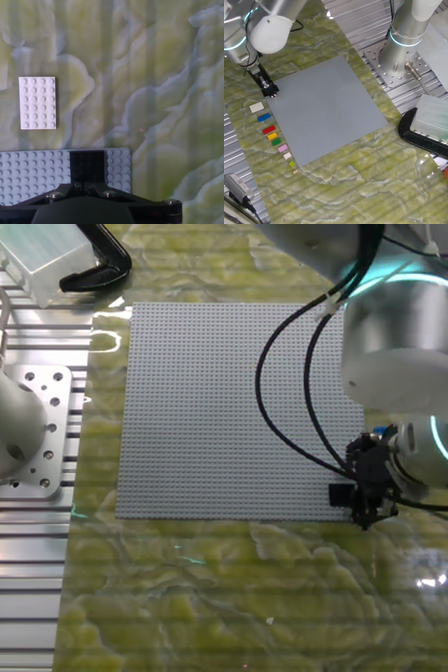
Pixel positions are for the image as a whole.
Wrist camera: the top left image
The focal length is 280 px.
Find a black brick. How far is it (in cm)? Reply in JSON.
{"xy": [87, 165], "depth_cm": 25.8}
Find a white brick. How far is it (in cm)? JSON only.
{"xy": [37, 102], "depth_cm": 25.3}
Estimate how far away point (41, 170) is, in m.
0.263
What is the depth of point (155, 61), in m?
0.256
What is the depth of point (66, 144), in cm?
26.4
